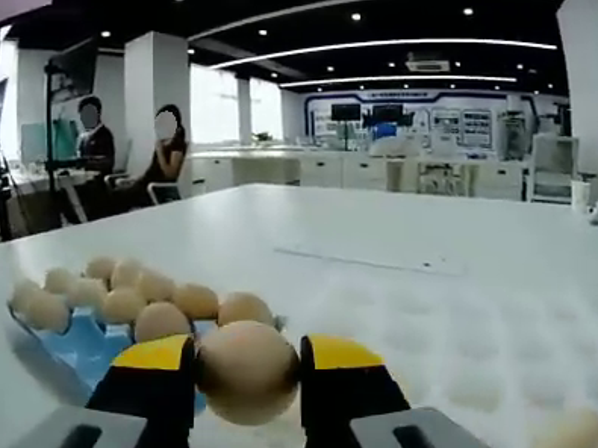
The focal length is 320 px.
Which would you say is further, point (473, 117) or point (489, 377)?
point (473, 117)

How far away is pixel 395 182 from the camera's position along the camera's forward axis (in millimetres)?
2954

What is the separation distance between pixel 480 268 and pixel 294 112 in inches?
247.50

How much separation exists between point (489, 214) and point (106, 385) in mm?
845

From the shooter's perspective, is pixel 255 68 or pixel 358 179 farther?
pixel 255 68

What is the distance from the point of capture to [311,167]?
294.7 cm

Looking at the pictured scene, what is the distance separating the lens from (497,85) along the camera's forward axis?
17.641 feet

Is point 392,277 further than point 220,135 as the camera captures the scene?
No

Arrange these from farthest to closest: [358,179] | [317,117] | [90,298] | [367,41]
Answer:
[317,117] > [367,41] > [358,179] > [90,298]

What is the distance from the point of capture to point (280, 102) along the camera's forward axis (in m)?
6.107

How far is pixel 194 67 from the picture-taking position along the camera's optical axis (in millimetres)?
5058

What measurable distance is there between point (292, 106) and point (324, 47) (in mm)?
1503

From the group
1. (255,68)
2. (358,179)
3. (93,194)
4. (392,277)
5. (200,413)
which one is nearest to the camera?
(200,413)

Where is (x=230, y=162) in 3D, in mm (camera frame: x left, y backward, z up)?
(725, -3322, 655)

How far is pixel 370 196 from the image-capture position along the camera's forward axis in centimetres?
97.0

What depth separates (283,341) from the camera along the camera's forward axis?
0.117m

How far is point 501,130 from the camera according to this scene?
2758 mm

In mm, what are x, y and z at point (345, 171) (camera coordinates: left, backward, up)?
(-420, -2783, 452)

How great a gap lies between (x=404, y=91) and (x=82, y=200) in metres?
6.134

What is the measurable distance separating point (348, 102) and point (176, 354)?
6.723 meters

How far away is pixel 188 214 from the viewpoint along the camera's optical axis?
747 millimetres

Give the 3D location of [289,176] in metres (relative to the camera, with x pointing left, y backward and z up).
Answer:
(0.103, -3.705, 0.555)

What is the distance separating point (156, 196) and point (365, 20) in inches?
162.75
